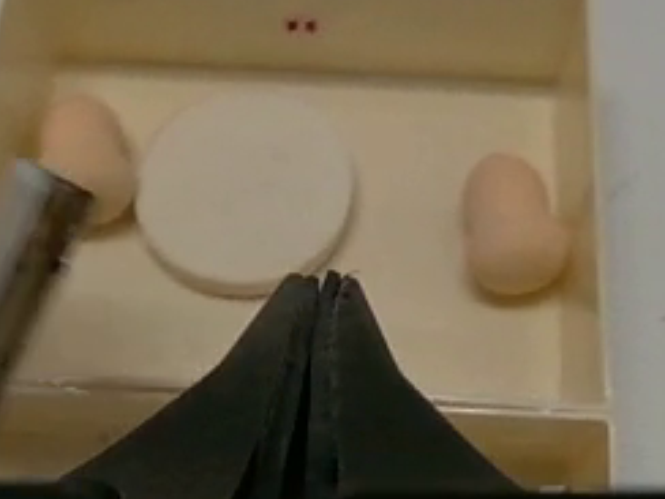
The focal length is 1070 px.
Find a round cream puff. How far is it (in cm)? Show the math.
Location: (257, 192)
Edge pixels: (137, 185), (351, 209)
Apparent span = sqrt((351 - 137)^2 + (209 - 185)^2) = 215 px
True span ≈ 8.7 cm
Distance = focal length * true span / apparent span = 1070 * 8.7 / 215 = 43.3 cm
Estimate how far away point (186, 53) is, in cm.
45.8
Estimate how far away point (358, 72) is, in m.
0.46
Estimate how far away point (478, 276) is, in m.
0.41
